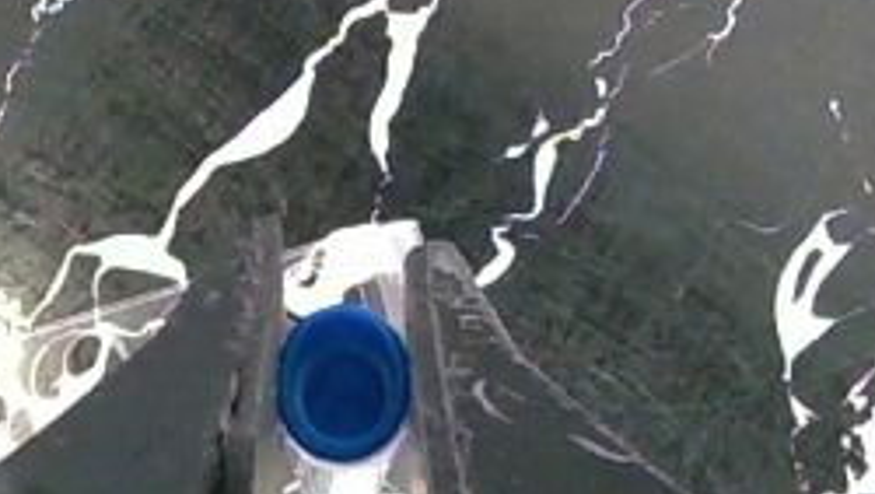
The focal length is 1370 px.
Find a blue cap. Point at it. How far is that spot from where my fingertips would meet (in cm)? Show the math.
Where the fingertips would meet: at (358, 278), depth ~ 14.9 cm
Blue cap: at (344, 366), depth ~ 12.7 cm
Forward = object depth - fingertip depth = 12.7 - 14.9 = -2.2 cm
Right of the fingertips ~ -0.1 cm
Down from the fingertips ~ 0.5 cm
Distance = sqrt(forward**2 + right**2 + down**2) = sqrt((-2.2)**2 + (-0.1)**2 + 0.5**2) = 2.3 cm
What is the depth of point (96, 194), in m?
0.24
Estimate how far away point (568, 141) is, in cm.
25.3
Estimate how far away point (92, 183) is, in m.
0.24
